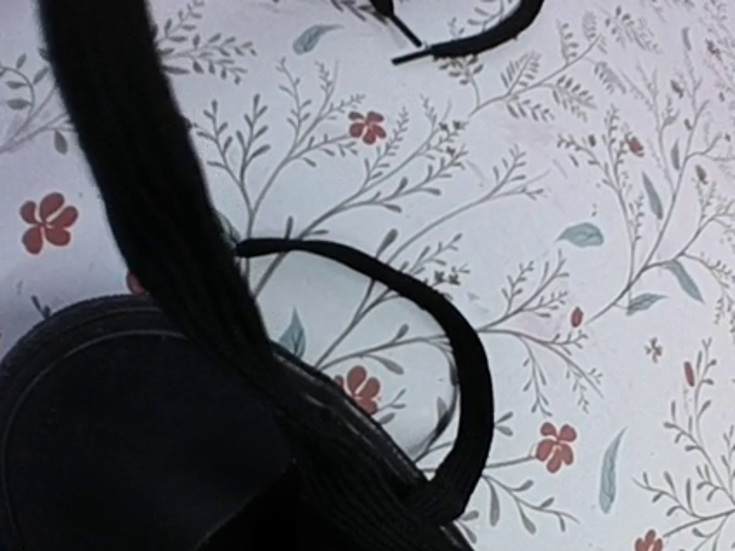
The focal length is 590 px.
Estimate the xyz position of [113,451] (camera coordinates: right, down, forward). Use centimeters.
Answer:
(-4.3, 2.9, 9.0)

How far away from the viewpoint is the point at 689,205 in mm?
263

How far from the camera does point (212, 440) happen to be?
0.326ft

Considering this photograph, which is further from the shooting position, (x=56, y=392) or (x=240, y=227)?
(x=240, y=227)

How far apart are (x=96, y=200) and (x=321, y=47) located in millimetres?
95

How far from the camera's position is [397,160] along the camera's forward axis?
7.58 inches

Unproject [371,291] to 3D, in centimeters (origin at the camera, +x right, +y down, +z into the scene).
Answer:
(0.1, 0.5, 17.3)

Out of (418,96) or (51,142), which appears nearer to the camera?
(51,142)

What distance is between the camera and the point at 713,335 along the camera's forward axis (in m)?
0.241

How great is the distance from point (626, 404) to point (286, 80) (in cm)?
16.6

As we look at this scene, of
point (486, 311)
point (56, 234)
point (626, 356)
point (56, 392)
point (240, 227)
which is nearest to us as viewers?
point (56, 392)

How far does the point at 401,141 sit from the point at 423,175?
14 mm

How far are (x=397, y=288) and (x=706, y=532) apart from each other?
0.560 ft

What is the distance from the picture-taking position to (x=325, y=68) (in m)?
0.193

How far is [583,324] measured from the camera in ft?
0.672

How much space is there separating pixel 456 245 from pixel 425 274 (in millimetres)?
17

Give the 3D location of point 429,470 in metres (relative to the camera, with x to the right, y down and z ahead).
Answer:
(0.018, 0.055, 0.162)

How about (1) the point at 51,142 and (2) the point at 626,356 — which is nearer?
(1) the point at 51,142

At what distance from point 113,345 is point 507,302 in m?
0.132

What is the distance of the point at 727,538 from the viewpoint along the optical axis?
20.9cm

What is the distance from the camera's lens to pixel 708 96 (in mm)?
317

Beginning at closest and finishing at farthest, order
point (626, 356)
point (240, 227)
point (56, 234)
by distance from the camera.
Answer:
point (56, 234), point (240, 227), point (626, 356)

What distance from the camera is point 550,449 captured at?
18.2 centimetres
